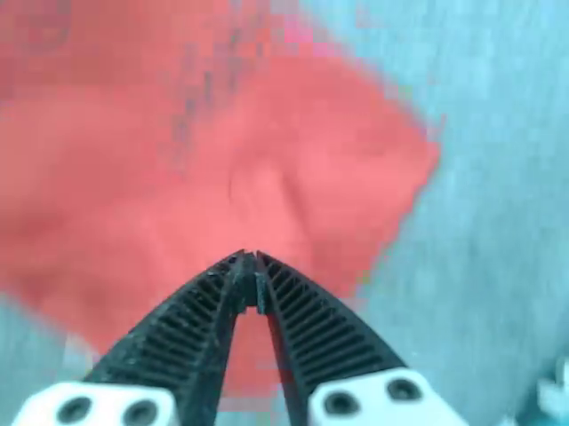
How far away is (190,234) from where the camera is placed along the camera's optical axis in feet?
0.593

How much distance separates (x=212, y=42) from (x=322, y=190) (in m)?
0.078

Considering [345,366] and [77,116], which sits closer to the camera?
[345,366]

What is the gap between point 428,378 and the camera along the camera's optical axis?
202 mm

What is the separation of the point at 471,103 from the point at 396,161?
4.1cm

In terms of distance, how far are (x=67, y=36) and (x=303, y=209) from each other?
121 mm

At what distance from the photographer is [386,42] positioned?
0.172 metres

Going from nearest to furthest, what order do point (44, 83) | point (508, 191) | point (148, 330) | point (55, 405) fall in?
point (55, 405) → point (148, 330) → point (44, 83) → point (508, 191)

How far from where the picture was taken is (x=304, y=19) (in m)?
0.168

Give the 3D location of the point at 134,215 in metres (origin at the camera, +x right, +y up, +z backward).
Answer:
(-0.063, -0.003, -0.177)

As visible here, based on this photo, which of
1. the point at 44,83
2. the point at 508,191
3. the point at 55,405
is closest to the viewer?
the point at 55,405

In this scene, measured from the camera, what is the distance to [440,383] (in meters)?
0.203

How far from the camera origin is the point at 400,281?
192mm

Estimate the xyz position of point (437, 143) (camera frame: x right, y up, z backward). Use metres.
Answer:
(0.071, 0.030, -0.182)

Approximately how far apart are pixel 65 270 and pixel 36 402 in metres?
0.120

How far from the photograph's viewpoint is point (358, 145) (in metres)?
0.179

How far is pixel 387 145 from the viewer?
0.180 m

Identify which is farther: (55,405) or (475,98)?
(475,98)

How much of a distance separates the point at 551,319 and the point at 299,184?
144mm

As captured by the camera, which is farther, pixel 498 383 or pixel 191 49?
pixel 498 383

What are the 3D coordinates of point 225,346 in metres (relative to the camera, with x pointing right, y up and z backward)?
(-0.014, -0.036, -0.106)

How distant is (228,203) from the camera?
0.180 meters

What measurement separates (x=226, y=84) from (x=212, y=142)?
0.025 meters
